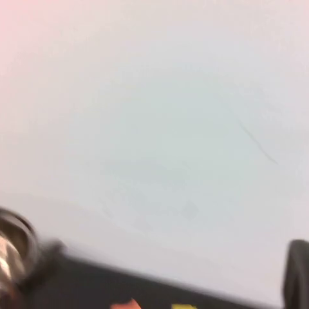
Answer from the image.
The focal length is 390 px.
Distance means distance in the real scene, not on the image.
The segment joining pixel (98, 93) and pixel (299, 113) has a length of 11.4 inches.
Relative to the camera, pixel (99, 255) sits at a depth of 27.3 inches.
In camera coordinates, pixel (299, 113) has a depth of 20.0 inches.
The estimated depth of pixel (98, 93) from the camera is 23.5 inches.
